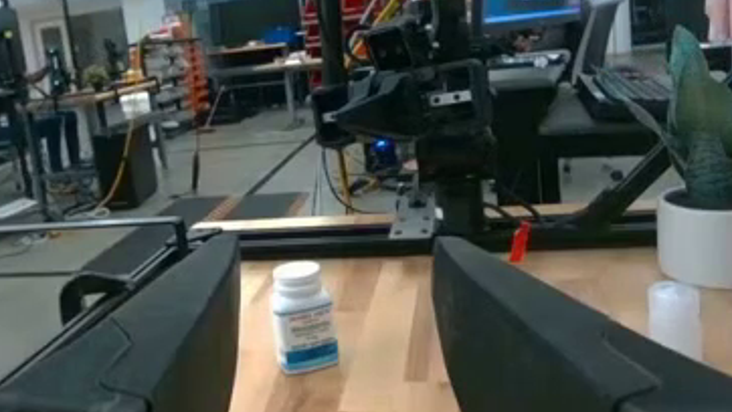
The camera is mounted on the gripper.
Depth to the surface at 257,281, please. Measure in cm. -> 65.8
In the actual world, the surface at 348,360 is how far from the surface at 379,392 (cm)? -> 5.0
Tell me the distance between the surface at 257,281 and the surface at 488,356. Measure in cm. -> 58.7
At what distance from the camera does the surface at 666,247 appear (cm)? -> 63.7
Depth estimate for the surface at 379,392, please. Measure in cm. -> 45.5
Which is closest to the camera between the surface at 33,213 and the surface at 488,356? -> surface at 488,356
The surface at 348,360 — depth (cm)? -> 49.9
